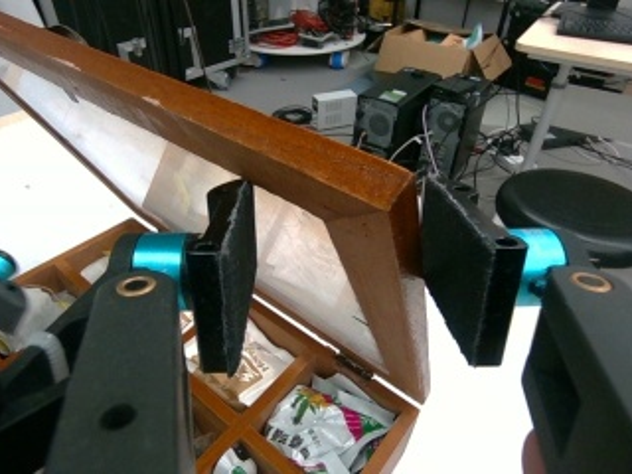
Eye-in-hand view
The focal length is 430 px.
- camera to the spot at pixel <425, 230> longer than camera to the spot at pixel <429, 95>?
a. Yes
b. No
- b
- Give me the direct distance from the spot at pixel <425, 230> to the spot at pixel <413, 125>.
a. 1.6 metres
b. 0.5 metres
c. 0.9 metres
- a
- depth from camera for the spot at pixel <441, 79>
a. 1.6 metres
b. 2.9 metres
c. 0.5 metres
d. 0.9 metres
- a
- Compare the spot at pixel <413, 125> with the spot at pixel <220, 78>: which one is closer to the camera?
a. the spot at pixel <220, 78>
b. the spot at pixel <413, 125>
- b
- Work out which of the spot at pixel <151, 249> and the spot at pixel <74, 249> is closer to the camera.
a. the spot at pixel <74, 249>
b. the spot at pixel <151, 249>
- b
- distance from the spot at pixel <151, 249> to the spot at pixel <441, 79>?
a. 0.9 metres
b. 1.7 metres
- b
